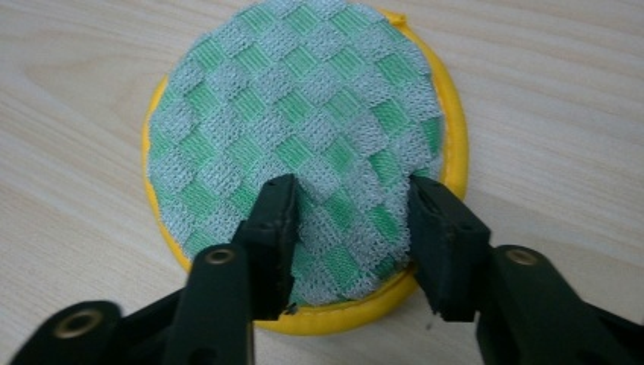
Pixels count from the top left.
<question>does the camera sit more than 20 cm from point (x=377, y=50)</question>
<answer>No.</answer>
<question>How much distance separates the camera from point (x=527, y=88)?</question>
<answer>Roughly 12.9 cm.</answer>
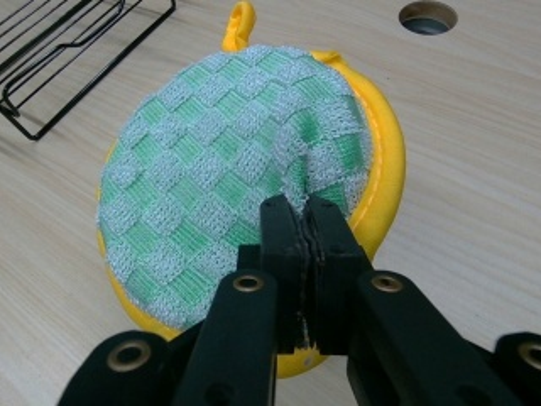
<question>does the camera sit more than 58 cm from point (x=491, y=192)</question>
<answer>No.</answer>
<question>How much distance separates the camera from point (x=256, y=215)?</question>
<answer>Roughly 11.1 cm.</answer>
